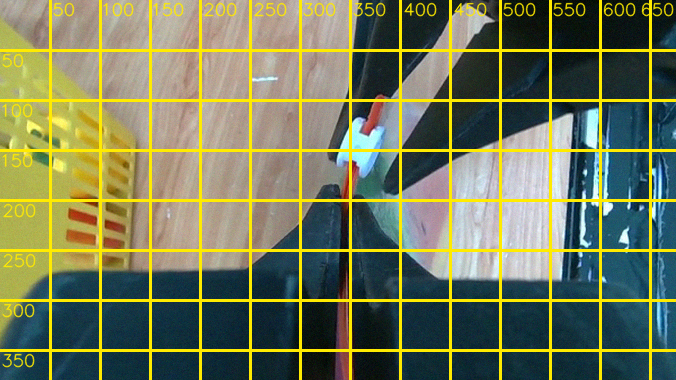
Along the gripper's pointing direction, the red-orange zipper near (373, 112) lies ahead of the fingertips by 1.2 cm.
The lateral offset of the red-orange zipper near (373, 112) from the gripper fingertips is 0.9 cm right.
